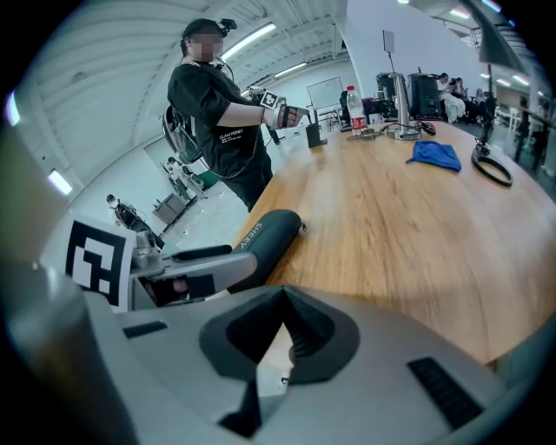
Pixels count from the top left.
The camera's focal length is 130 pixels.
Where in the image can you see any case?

(265,239)

